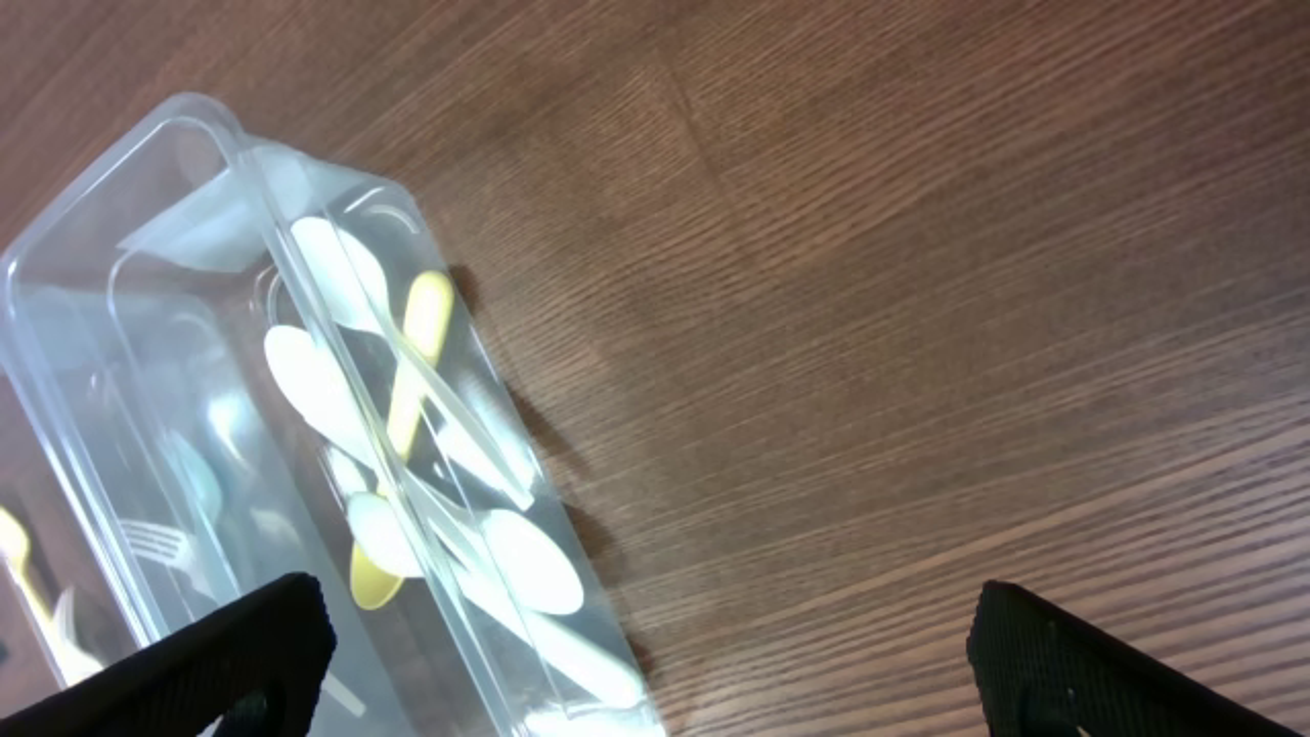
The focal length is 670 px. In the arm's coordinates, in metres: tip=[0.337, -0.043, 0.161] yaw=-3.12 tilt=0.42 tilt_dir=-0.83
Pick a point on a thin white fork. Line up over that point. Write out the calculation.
Thin white fork: pixel (160, 543)
Where the gripper would land: (776, 407)
Error right in the image ≈ -0.346 m
Error up in the image ≈ -0.100 m
Image right, in the arm's axes = (cos(yaw), sin(yaw)) = (cos(-3.12), sin(-3.12)) = (-1.000, -0.022)
Image up, in the arm's axes = (-sin(yaw), cos(yaw)) = (0.022, -1.000)
Move = error right × image right + error up × image up = -0.346 × (-1.000, -0.022) + (-0.100) × (0.022, -1.000) = (0.344, 0.108) m
Goal = tip + move = (0.337, -0.043) + (0.344, 0.108) = (0.681, 0.065) m
Distance to move = √(0.344² + 0.108²) = 0.361 m
Already lined up (within 0.02 m)? 0.361 ≥ 0.02, so no
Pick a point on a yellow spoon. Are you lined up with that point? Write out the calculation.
Yellow spoon: pixel (430, 306)
Where the gripper would land: (776, 407)
Error right in the image ≈ -0.146 m
Error up in the image ≈ 0.038 m
Image right, in the arm's axes = (cos(yaw), sin(yaw)) = (cos(-3.12), sin(-3.12)) = (-1.000, -0.022)
Image up, in the arm's axes = (-sin(yaw), cos(yaw)) = (0.022, -1.000)
Move = error right × image right + error up × image up = -0.146 × (-1.000, -0.022) + 0.038 × (0.022, -1.000) = (0.147, -0.035) m
Goal = tip + move = (0.337, -0.043) + (0.147, -0.035) = (0.484, -0.078) m
Distance to move = √(0.147² + (-0.035)²) = 0.151 m
Lined up (within 0.02 m)? 0.151 ≥ 0.02, so no
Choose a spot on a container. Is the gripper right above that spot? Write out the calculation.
Container: pixel (160, 263)
Where the gripper would land: (776, 407)
Error right in the image ≈ -0.267 m
Error up in the image ≈ 0.057 m
Image right, in the arm's axes = (cos(yaw), sin(yaw)) = (cos(-3.12), sin(-3.12)) = (-1.000, -0.022)
Image up, in the arm's axes = (-sin(yaw), cos(yaw)) = (0.022, -1.000)
Move = error right × image right + error up × image up = -0.267 × (-1.000, -0.022) + 0.057 × (0.022, -1.000) = (0.268, -0.051) m
Goal = tip + move = (0.337, -0.043) + (0.268, -0.051) = (0.605, -0.094) m
Distance to move = √(0.268² + (-0.051)²) = 0.273 m
Lined up (within 0.02 m)? 0.273 ≥ 0.02, so no
